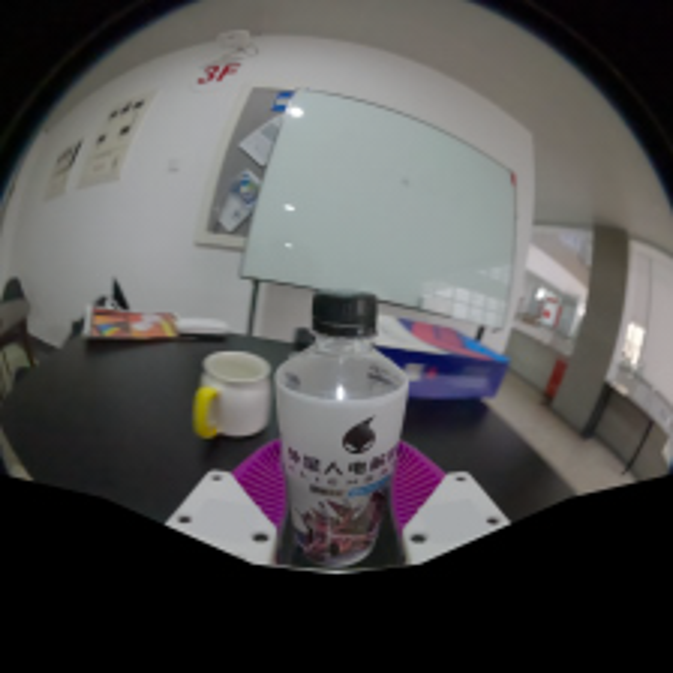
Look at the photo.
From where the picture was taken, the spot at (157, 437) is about 9.7 in away.
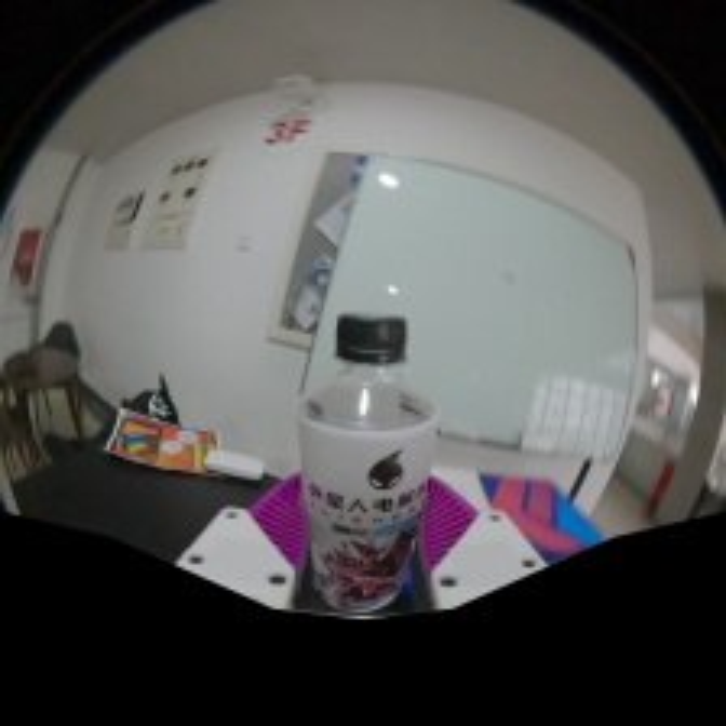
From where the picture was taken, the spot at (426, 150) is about 43.3 in away.
